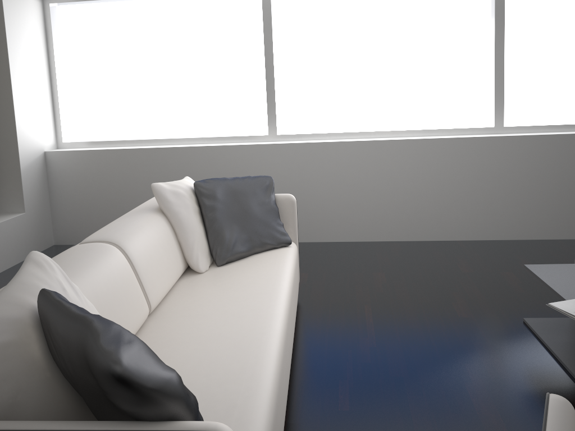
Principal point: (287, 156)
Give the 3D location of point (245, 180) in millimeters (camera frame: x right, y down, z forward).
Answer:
(-251, 149, 2968)

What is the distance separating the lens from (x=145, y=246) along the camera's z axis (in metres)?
2.20

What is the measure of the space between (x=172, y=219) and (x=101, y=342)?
1.68 meters

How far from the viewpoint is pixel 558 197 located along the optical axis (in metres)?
4.03

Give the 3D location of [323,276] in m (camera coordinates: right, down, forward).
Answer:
(0.25, 0.84, 3.45)

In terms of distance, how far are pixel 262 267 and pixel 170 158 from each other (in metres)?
2.07

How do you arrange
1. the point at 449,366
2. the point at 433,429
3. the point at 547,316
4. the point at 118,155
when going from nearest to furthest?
the point at 433,429 < the point at 449,366 < the point at 547,316 < the point at 118,155

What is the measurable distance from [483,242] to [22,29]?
14.0ft

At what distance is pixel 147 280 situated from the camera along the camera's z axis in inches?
82.7

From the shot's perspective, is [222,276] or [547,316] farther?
[547,316]

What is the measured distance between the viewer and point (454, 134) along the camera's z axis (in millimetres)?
4260

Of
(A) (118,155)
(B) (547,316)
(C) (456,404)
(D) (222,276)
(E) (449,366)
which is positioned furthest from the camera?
(A) (118,155)

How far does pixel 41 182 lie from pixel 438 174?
3463 millimetres

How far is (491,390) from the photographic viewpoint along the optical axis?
207 centimetres

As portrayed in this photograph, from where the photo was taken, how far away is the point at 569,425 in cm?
87

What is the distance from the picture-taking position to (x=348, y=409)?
1977mm

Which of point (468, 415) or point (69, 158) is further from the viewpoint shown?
point (69, 158)

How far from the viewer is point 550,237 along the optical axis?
13.4 ft

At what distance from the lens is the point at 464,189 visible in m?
4.10

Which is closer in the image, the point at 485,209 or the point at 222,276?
the point at 222,276

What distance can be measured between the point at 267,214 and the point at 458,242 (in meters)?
1.98

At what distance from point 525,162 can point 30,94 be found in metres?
4.22

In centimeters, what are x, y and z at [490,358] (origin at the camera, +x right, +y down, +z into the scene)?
(95, 95, 231)
